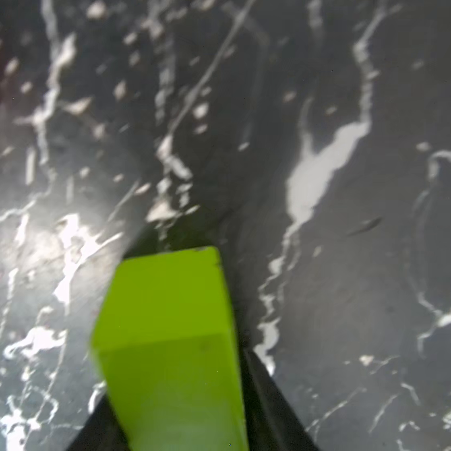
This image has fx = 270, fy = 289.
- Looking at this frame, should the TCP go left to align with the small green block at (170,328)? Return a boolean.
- true
